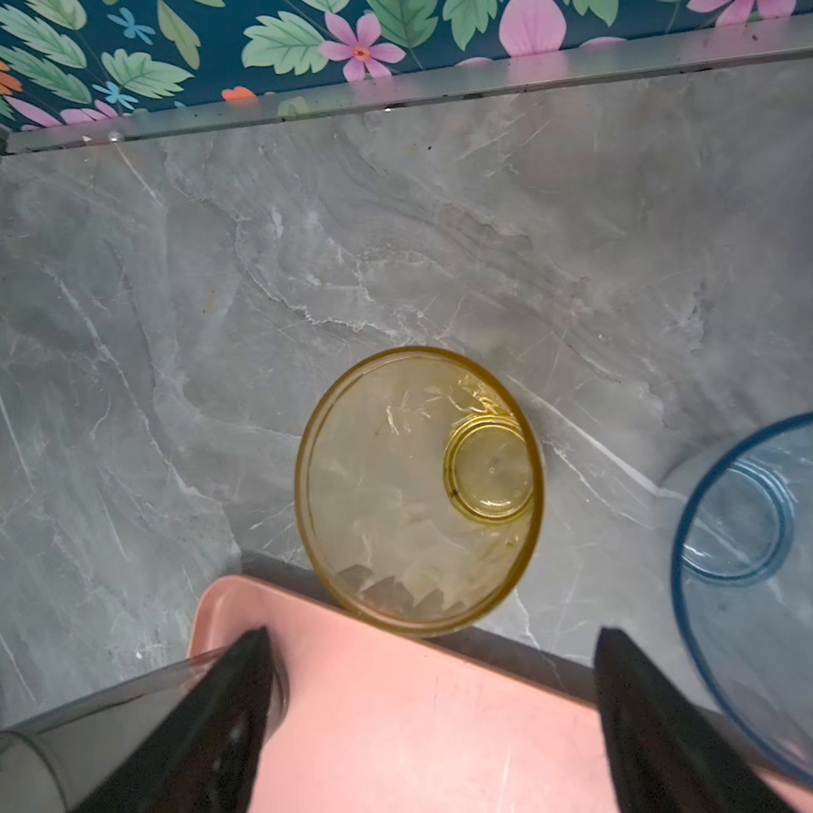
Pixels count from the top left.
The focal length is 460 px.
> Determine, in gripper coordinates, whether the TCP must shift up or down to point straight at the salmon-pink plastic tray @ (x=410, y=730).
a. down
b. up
a. down
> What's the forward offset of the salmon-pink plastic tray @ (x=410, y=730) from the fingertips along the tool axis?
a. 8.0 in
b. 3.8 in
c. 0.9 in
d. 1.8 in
b. 3.8 in
